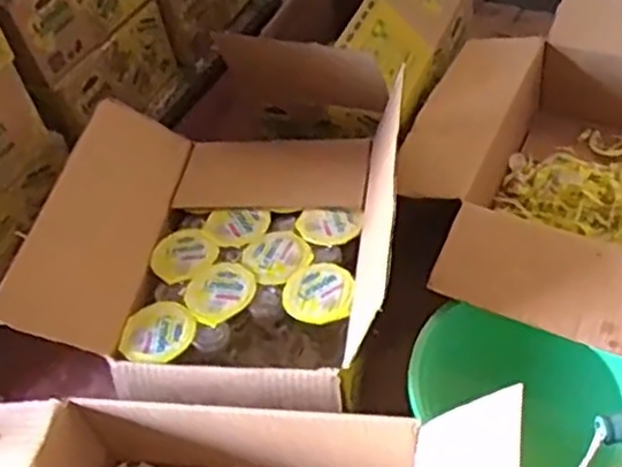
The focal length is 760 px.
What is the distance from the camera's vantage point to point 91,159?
0.887 m

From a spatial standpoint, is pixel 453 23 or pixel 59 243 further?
pixel 453 23

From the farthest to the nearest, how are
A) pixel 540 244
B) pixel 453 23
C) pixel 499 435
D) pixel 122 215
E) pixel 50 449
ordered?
pixel 453 23 > pixel 122 215 > pixel 540 244 > pixel 50 449 > pixel 499 435

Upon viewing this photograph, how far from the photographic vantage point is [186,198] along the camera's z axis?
924mm

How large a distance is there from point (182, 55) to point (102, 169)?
39.5 centimetres

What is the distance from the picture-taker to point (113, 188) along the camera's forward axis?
91.0 cm

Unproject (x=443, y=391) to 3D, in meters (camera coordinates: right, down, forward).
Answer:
(0.133, 0.159, 0.764)

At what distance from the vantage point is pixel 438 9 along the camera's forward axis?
1.061 metres

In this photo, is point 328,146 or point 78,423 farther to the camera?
point 328,146

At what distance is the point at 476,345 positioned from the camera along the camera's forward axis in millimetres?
768

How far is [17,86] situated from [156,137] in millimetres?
164

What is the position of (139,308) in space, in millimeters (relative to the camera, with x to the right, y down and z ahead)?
(-179, 78, 822)

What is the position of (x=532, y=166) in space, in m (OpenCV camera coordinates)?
(0.298, -0.090, 0.996)

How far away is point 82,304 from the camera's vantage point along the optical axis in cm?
92.4

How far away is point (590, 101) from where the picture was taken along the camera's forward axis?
1.014 meters

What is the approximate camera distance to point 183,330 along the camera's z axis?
2.585 ft

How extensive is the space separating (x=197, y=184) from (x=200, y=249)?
118 mm

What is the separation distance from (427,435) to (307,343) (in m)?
0.241

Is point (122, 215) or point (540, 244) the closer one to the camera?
point (540, 244)

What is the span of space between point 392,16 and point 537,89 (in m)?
0.225

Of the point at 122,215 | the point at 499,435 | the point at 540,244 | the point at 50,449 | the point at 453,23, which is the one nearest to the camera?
the point at 499,435

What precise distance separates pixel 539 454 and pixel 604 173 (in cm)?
39.0

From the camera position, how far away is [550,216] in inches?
36.89
